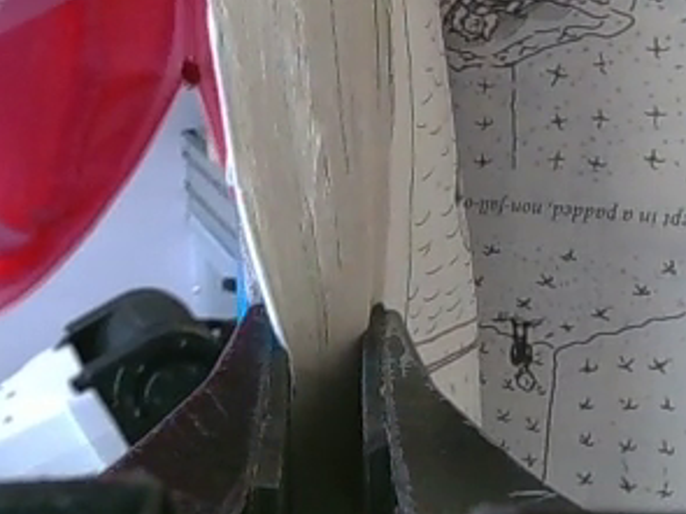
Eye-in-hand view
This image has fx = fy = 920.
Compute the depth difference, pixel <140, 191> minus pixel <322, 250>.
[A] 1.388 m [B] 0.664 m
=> B
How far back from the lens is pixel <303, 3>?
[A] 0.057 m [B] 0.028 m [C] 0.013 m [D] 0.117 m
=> D
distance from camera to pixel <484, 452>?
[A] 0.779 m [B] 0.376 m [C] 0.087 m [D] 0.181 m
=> C
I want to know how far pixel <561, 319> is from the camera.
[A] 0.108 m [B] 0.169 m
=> B
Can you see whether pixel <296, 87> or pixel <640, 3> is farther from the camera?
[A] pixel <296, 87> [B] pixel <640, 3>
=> B
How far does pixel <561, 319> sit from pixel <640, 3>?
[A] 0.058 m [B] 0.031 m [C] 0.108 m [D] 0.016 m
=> A
